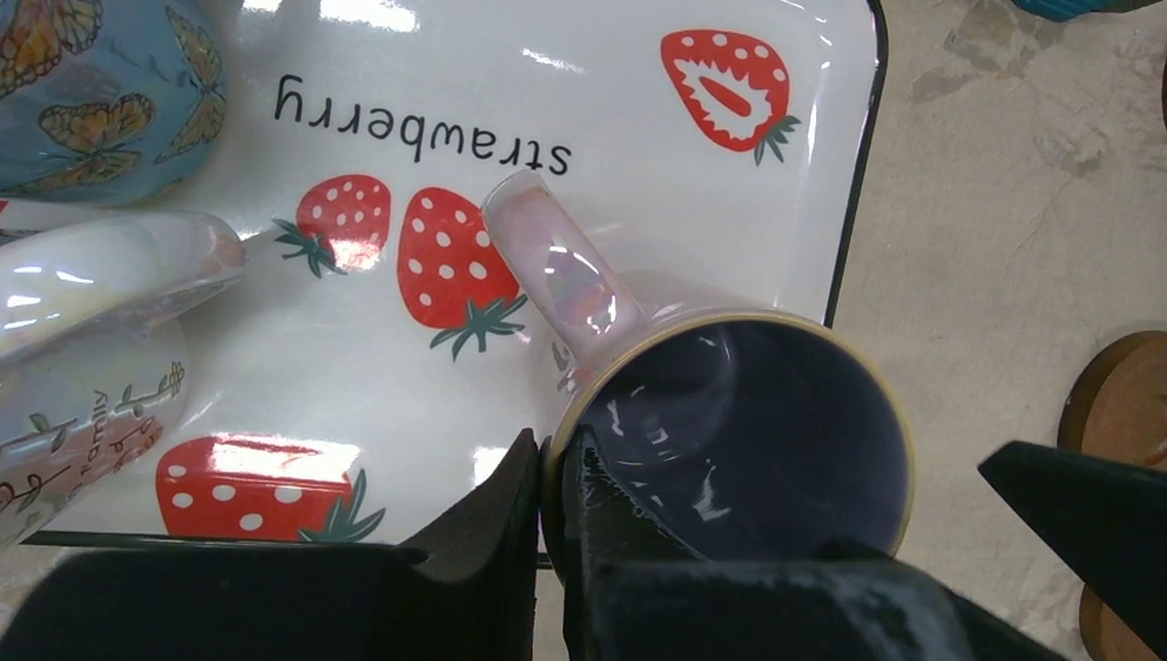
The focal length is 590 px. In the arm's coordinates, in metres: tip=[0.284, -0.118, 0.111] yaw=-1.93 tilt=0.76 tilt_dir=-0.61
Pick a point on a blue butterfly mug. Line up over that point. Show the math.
Blue butterfly mug: at (110, 62)
Going straight down, the gripper lands at: (516, 373)
Offset right in the image ≈ -0.101 m
Offset up in the image ≈ 0.087 m
Image right, in the arm's axes = (cos(yaw), sin(yaw)) = (cos(-1.93), sin(-1.93)) = (-0.352, -0.936)
Image up, in the arm's axes = (-sin(yaw), cos(yaw)) = (0.936, -0.352)
Move = offset right × image right + offset up × image up = -0.101 × (-0.352, -0.936) + 0.087 × (0.936, -0.352) = (0.117, 0.064) m
Target = tip + move = (0.284, -0.118) + (0.117, 0.064) = (0.401, -0.054) m
Length of the move = √(0.117² + 0.064²) = 0.133 m
Already lined up (within 0.02 m)? 0.133 ≥ 0.02, so no
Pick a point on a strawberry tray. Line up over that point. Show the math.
Strawberry tray: at (691, 120)
Going straight down, the gripper lands at: (516, 373)
Offset right in the image ≈ 0.071 m
Offset up in the image ≈ 0.104 m
Image right, in the arm's axes = (cos(yaw), sin(yaw)) = (cos(-1.93), sin(-1.93)) = (-0.352, -0.936)
Image up, in the arm's axes = (-sin(yaw), cos(yaw)) = (0.936, -0.352)
Move = offset right × image right + offset up × image up = 0.071 × (-0.352, -0.936) + 0.104 × (0.936, -0.352) = (0.072, -0.103) m
Target = tip + move = (0.284, -0.118) + (0.072, -0.103) = (0.356, -0.221) m
Length of the move = √(0.072² + (-0.103)²) = 0.126 m
Already lined up (within 0.02 m)? 0.126 ≥ 0.02, so no
